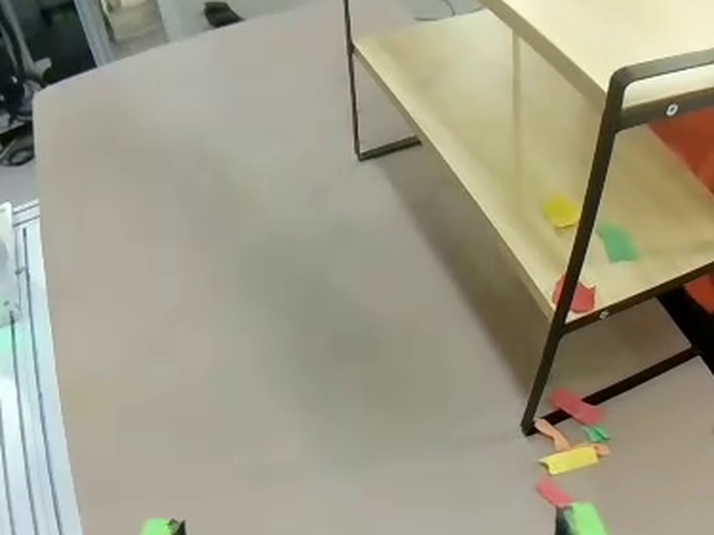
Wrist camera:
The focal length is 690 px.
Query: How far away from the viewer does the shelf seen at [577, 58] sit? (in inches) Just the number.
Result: 13.7
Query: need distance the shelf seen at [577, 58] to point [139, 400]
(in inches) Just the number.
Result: 19.3
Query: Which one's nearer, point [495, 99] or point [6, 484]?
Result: point [495, 99]
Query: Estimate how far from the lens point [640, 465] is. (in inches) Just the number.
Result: 21.6
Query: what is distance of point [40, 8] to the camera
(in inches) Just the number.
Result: 98.7
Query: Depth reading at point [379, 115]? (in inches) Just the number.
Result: 34.5
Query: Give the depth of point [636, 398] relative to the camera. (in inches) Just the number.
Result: 23.3
